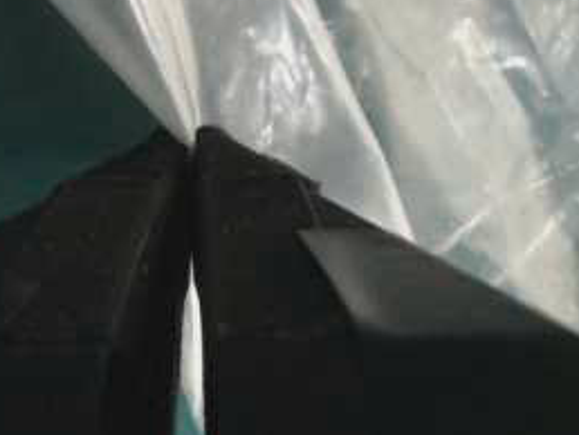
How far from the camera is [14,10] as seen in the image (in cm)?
16.1

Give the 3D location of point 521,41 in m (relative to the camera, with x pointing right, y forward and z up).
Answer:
(0.033, 0.201, 0.025)

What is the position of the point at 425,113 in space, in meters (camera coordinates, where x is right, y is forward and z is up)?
(0.018, 0.194, 0.014)

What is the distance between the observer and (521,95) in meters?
0.203

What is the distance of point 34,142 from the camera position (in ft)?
0.508

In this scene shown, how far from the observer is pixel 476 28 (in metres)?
0.197

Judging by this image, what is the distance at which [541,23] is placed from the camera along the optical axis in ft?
0.663

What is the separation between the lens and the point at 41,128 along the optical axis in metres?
0.156

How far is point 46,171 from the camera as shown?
0.512 feet

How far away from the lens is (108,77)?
6.78 inches

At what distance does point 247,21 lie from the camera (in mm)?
178

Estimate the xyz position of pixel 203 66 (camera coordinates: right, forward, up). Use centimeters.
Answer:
(-1.1, 17.5, 1.9)

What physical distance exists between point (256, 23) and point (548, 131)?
51 millimetres
